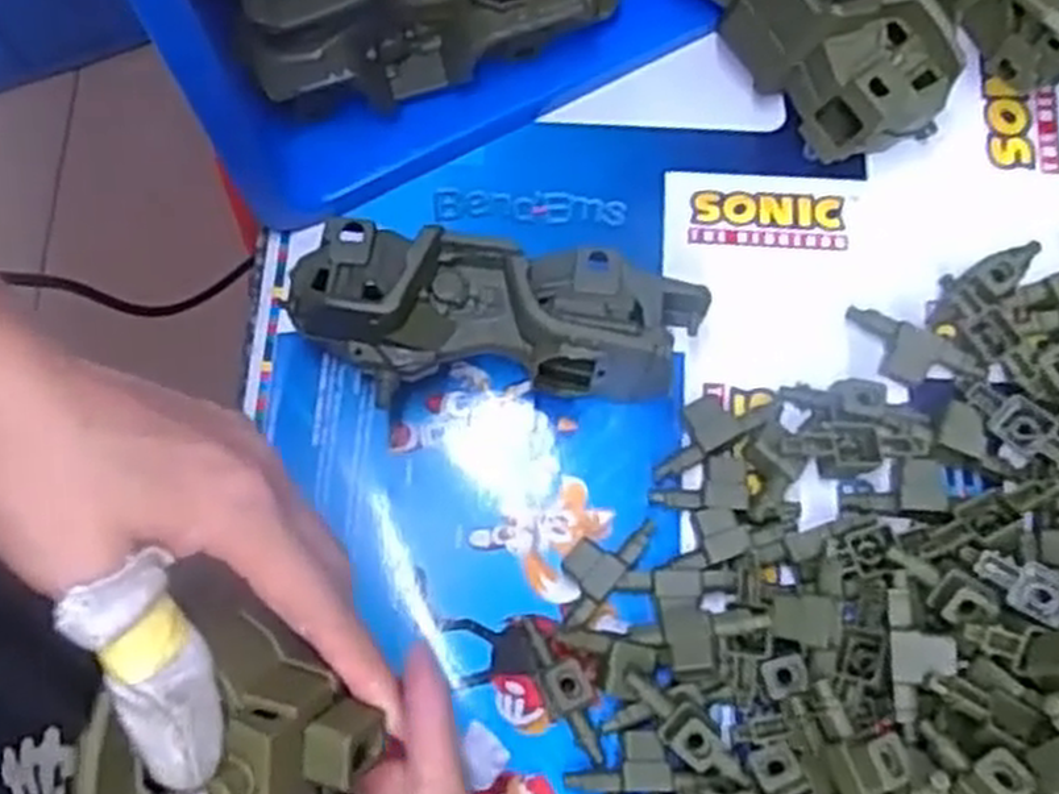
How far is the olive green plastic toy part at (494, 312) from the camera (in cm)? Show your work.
Opposite edges: (284, 296), (695, 334)
Physical size ≈ 19.2 cm
Size in pixels = √((695 − 284)² + (334 − 296)²) = 413 px
Focal length ≈ 1040 px
Depth = focal length × physical size / size in pixels = 1040 × 19.2 / 413 = 48.3 cm
